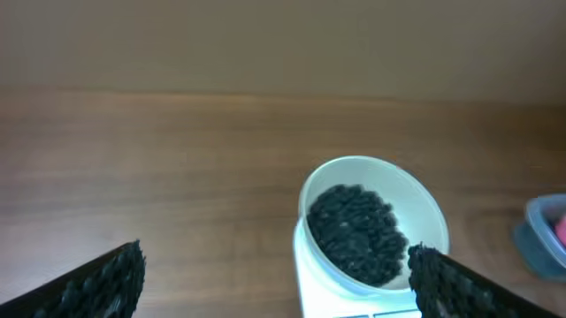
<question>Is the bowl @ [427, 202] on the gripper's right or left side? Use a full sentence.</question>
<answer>With respect to the fingers, the bowl @ [427, 202] is located on the right.</answer>
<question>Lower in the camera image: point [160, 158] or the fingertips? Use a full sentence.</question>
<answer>In the camera image, the fingertips appear lower than point [160, 158].</answer>
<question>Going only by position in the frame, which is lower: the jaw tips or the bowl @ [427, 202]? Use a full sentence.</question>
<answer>In the frame, the jaw tips appear lower than the bowl @ [427, 202].</answer>
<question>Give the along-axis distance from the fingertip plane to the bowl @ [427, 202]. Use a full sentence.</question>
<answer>The remaining forward travel before the fingers are even with the bowl @ [427, 202] is 222 mm.</answer>
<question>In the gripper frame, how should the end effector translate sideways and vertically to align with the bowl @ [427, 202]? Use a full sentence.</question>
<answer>To line the gripper up with the bowl @ [427, 202] in its own frame, it should move 177 mm right and 130 mm down.</answer>
